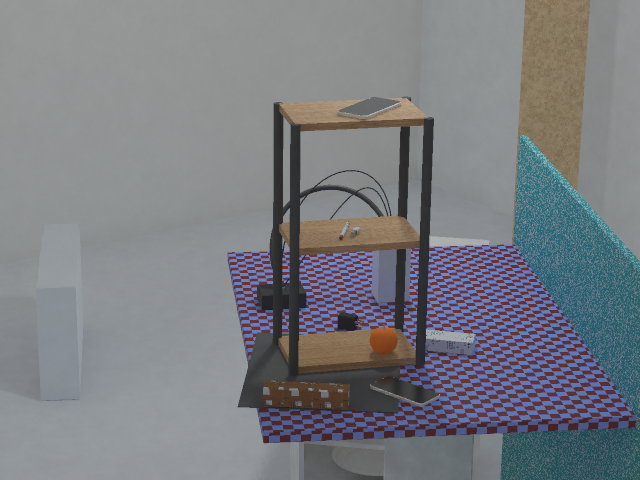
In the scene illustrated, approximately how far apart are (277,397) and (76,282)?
204.1 cm

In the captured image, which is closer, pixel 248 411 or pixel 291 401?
pixel 291 401

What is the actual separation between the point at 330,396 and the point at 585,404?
0.55m

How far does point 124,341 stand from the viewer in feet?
19.20

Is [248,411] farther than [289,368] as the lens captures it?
Yes

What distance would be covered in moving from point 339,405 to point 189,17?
12.045ft

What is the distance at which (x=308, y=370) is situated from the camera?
3611 millimetres

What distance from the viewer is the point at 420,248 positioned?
357.1 centimetres

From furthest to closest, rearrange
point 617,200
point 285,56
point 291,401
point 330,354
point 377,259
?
point 285,56, point 617,200, point 377,259, point 330,354, point 291,401

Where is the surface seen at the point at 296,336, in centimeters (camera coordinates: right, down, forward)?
(-5.2, 21.3, 356.6)

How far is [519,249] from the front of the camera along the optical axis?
4.41 metres

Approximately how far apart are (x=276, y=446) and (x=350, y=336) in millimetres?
1377

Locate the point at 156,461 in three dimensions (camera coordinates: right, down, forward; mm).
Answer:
(-501, 678, 4960)

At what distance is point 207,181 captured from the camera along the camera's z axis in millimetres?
7099

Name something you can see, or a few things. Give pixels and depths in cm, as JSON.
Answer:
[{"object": "plug", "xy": [348, 321], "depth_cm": 384.5}]

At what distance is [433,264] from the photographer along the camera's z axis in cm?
430.2

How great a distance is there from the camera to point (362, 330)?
3.81 metres

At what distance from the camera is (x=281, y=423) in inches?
132.69
